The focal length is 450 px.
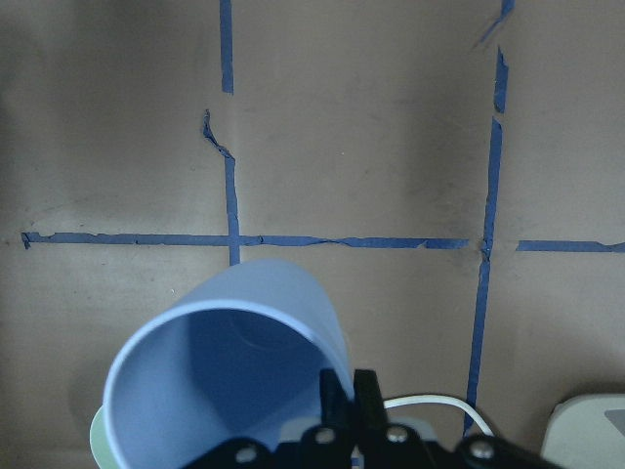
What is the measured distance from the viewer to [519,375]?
1.457 ft

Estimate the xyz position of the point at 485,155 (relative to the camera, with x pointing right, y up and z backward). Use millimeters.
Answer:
(148, 67, -399)

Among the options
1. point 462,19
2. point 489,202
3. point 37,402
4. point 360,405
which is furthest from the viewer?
point 37,402

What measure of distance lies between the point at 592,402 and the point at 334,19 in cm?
42.9

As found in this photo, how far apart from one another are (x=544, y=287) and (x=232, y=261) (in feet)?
0.967

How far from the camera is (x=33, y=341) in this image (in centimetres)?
45.8

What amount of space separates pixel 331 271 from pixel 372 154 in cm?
11.5

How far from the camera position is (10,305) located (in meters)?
0.450

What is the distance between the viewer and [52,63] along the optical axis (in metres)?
0.396

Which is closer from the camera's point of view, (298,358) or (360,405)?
(360,405)

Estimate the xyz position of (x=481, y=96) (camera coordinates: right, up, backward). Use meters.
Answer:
(0.140, 0.116, -0.388)

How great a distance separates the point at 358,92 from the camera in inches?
15.40

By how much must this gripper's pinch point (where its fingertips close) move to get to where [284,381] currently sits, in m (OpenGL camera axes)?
(-0.027, -0.012, -0.057)

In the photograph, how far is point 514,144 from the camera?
39.6 centimetres

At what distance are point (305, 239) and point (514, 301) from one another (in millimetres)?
206

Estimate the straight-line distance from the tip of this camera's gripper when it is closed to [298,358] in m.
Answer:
0.073

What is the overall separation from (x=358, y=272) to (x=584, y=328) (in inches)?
8.79

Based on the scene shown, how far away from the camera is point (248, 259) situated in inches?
16.86

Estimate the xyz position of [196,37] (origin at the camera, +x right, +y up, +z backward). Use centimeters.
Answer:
(-10.4, 16.6, -38.6)

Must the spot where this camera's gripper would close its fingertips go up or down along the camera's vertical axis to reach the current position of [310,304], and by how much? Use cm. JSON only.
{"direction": "up", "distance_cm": 3.1}

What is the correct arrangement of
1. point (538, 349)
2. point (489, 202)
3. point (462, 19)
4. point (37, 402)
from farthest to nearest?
1. point (37, 402)
2. point (538, 349)
3. point (489, 202)
4. point (462, 19)

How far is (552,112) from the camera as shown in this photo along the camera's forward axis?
1.274 feet

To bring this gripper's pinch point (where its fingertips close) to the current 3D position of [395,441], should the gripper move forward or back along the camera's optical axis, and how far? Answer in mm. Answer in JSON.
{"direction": "back", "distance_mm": 49}

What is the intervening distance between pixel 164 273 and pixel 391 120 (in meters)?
0.256

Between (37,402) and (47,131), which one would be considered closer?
(47,131)

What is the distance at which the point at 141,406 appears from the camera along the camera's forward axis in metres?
0.158

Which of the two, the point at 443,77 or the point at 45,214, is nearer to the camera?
the point at 443,77
